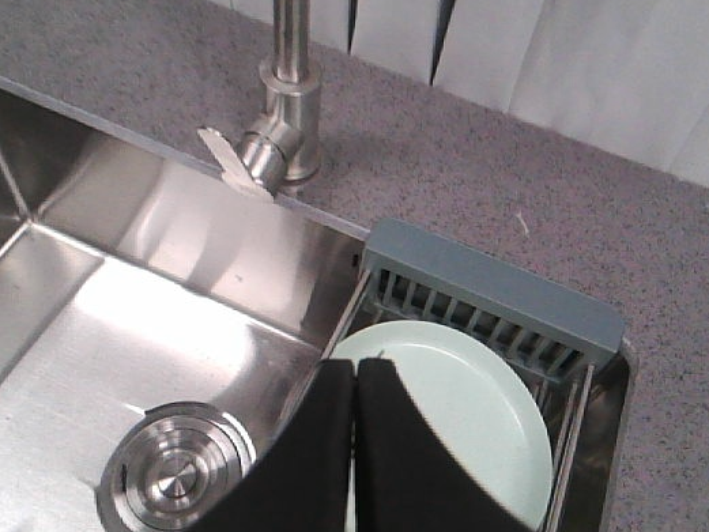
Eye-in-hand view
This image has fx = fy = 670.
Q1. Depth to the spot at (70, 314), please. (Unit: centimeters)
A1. Around 64.5 cm.

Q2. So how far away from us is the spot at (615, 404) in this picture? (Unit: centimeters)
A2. Around 44.9 cm.

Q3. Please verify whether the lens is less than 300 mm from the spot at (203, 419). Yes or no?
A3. No.

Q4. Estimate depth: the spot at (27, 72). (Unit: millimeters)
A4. Around 553 mm.

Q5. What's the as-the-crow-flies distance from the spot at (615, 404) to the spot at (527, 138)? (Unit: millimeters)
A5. Around 228 mm.

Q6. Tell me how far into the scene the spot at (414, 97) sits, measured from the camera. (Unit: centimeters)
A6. Around 57.3 cm.

